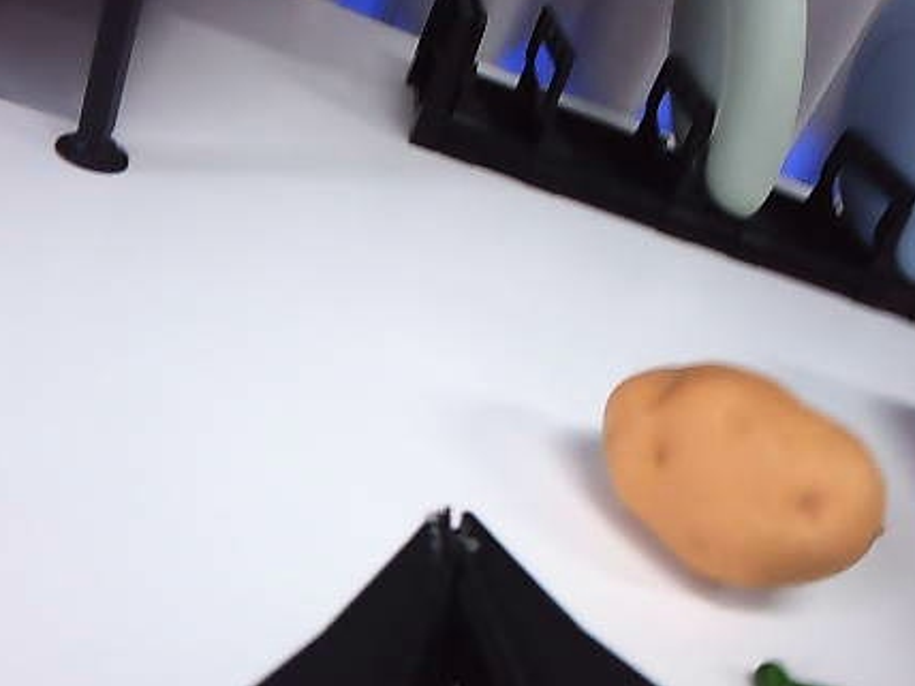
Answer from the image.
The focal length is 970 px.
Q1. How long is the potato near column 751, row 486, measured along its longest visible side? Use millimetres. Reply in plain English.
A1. Based on the photo, the length of the potato near column 751, row 486 is estimated at 91 mm.

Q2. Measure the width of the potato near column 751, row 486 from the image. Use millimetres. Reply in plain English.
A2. The width across the potato near column 751, row 486 works out to 63 mm.

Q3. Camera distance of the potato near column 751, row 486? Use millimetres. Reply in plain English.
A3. Looking through the camera, the potato near column 751, row 486 is about 292 mm away.

